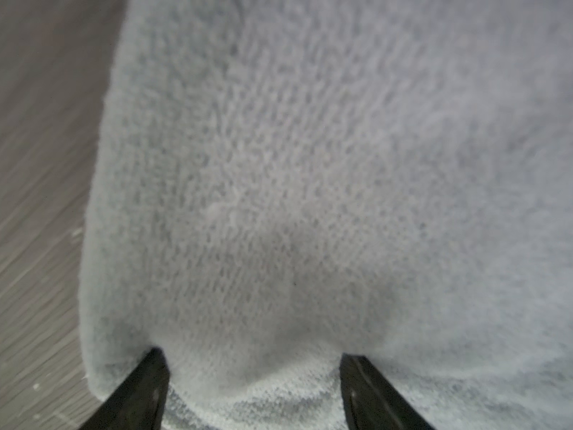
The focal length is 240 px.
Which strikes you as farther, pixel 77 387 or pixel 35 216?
pixel 77 387

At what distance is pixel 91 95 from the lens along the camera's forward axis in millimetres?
67

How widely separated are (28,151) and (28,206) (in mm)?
19

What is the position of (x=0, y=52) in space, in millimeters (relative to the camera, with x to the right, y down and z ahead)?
(-83, -44, 60)

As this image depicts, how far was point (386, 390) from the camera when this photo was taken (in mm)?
74

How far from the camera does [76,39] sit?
0.06 m

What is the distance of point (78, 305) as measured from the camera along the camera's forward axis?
0.292 ft

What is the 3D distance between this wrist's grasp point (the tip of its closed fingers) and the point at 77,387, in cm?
9.8

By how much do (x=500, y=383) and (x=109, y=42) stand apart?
0.567 feet

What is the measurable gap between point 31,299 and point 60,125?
2.76 inches

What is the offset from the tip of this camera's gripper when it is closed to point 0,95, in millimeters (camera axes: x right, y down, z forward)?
(-81, -86, -30)

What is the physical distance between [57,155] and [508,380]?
0.18 m

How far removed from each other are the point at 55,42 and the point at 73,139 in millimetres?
25

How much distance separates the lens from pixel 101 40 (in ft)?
0.21

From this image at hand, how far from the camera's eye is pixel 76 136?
7.0 cm

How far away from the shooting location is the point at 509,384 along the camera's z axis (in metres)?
0.10

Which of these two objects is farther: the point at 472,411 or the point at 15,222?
the point at 472,411

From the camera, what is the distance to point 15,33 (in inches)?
2.35

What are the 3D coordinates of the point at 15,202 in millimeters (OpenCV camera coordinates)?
(-96, -4, 74)

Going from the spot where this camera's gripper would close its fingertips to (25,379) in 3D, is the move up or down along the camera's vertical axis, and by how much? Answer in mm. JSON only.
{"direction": "down", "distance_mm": 21}

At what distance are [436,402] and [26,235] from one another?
171 millimetres

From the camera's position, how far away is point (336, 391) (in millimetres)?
105

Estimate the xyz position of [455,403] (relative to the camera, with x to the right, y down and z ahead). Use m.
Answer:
(0.067, 0.071, 0.105)

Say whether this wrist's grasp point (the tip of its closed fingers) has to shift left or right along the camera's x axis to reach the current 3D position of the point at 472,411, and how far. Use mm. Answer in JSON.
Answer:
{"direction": "right", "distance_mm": 80}
